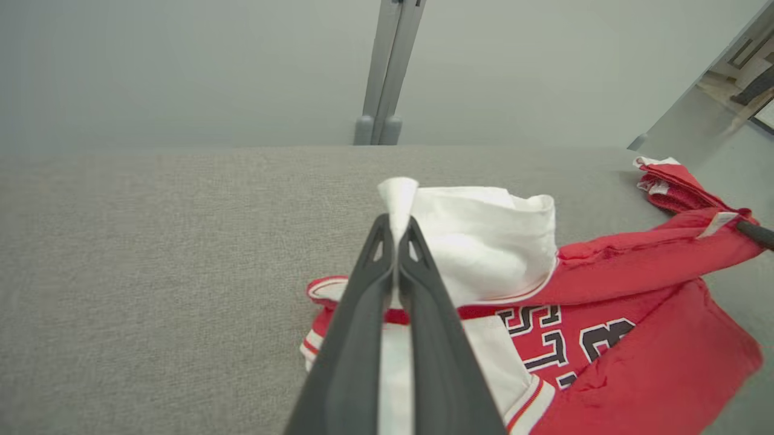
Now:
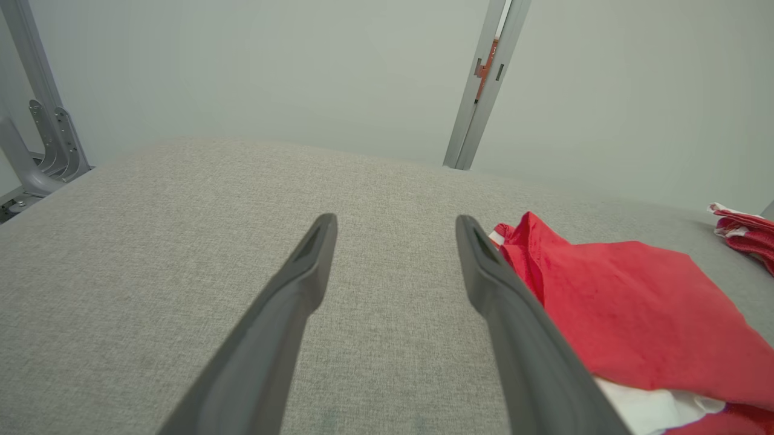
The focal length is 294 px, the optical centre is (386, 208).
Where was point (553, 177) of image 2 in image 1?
[480, 114]
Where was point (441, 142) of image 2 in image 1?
[358, 90]
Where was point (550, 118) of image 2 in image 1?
[478, 50]
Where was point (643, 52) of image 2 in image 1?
out of view
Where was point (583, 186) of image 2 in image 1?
[508, 120]
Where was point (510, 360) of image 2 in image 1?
on the gripper
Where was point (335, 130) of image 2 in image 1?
[213, 88]
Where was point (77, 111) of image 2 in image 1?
out of view
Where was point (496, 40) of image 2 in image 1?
out of view
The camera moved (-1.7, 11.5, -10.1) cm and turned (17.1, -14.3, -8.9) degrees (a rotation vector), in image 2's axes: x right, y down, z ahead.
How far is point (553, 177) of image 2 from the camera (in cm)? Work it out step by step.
In image 1: (480, 114)
Lens distortion: small
Corrected for the turn = (480, 114) rotated by (-17.1, 14.3, 8.9) degrees = (572, 222)
Disparity in y = 222 − 177 = 45 px
Pixels from centre = 222 − 208 = 14 px
Depth = (focal length × move down − pixels from centre × move ahead) ÷ disparity = (294 × 11.5 − 14 × (-10.1)) ÷ 45 = (3381 − (-141.4)) ÷ 45 = 3522.4 ÷ 45 = 78.3 cm
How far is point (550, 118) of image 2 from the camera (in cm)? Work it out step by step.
In image 1: (478, 50)
Lens distortion: small
Corrected for the turn = (478, 50) rotated by (-17.1, 14.3, 8.9) degrees = (570, 160)
Disparity in y = 160 − 118 = 42 px
Pixels from centre = 160 − 208 = -48 px
Depth = (focal length × move down − pixels from centre × move ahead) ÷ disparity = (294 × 11.5 − (-48) × (-10.1)) ÷ 42 = (3381 − 484.8) ÷ 42 = 2896.2 ÷ 42 = 69.0 cm
